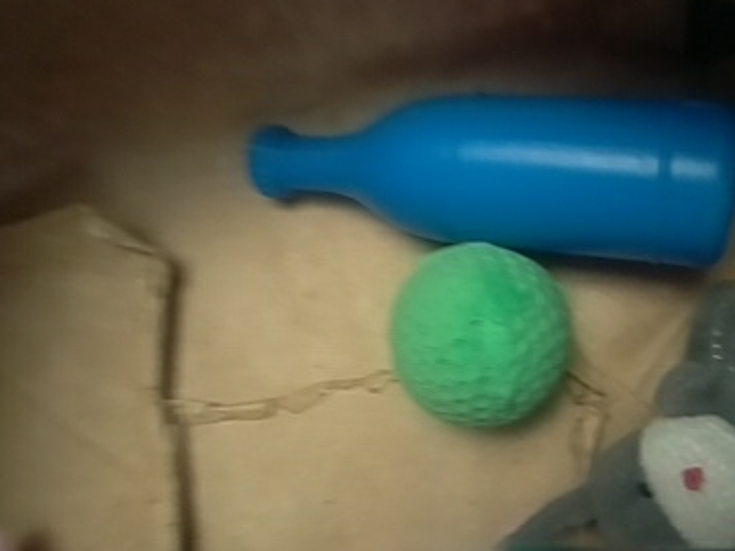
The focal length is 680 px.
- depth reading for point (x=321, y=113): 17 cm
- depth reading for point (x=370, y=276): 16 cm
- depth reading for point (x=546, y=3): 14 cm
